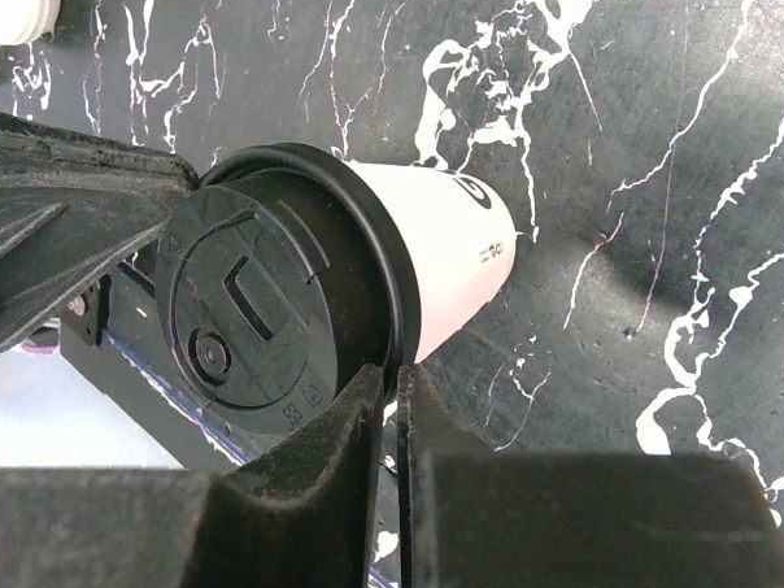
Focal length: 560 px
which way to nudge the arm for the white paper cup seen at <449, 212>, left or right right
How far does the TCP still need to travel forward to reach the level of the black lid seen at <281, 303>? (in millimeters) 12 millimeters
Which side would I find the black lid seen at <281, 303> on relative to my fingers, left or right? left
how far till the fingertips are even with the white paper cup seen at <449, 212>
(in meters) 0.071 meters
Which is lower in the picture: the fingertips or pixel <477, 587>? pixel <477, 587>
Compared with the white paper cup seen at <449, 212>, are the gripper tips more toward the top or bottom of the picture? bottom
